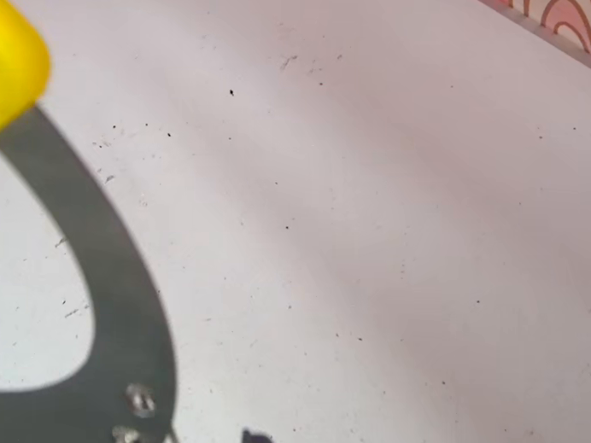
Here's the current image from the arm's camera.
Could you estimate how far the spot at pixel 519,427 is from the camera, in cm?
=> 40.9 cm
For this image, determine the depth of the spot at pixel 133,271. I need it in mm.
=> 60 mm
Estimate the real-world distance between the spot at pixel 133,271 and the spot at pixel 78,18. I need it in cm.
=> 57.1 cm
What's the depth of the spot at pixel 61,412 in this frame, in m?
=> 0.075 m
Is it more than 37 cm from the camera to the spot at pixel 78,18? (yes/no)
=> yes
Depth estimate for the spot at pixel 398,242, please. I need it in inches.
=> 18.2 in
